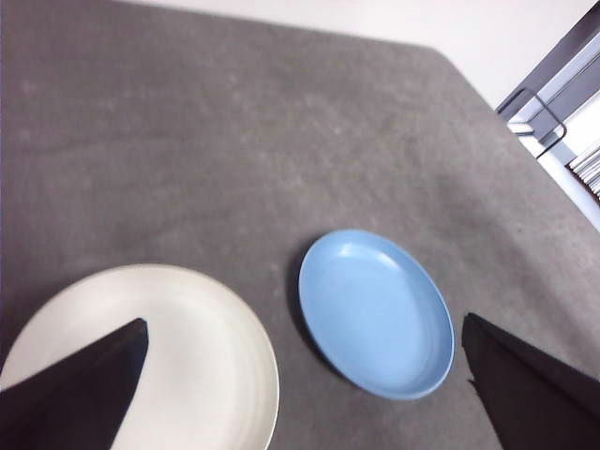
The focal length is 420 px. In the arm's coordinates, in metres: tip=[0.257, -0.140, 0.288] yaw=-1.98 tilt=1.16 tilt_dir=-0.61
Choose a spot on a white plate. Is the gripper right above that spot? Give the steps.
White plate: pixel (177, 361)
Where the gripper would land: below the image
Error right in the image: about -0.008 m
Error up in the image: about 0.106 m
Image right, in the arm's axes = (cos(yaw), sin(yaw)) = (cos(-1.98), sin(-1.98)) = (-0.398, -0.917)
Image up, in the arm's axes = (-sin(yaw), cos(yaw)) = (0.917, -0.398)
Move = error right * image right + error up * image up = -0.008 * (-0.398, -0.917) + 0.106 * (0.917, -0.398) = (0.100, -0.035) m
New position = tip + move = (0.257, -0.140) + (0.100, -0.035) = (0.357, -0.175) m
Distance to move = sqrt(0.100^2 + (-0.035)^2) = 0.106 m
Lined up (within 0.02 m)? 0.106 >= 0.02, so no
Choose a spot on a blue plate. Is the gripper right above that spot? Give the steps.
Blue plate: pixel (375, 311)
Where the gripper would land: below the image
Error right in the image: about 0.201 m
Error up in the image: about 0.204 m
Image right, in the arm's axes = (cos(yaw), sin(yaw)) = (cos(-1.98), sin(-1.98)) = (-0.398, -0.917)
Image up, in the arm's axes = (-sin(yaw), cos(yaw)) = (0.917, -0.398)
Move = error right * image right + error up * image up = 0.201 * (-0.398, -0.917) + 0.204 * (0.917, -0.398) = (0.107, -0.266) m
New position = tip + move = (0.257, -0.140) + (0.107, -0.266) = (0.364, -0.406) m
Distance to move = sqrt(0.107^2 + (-0.266)^2) = 0.287 m
Lined up (within 0.02 m)? 0.287 >= 0.02, so no
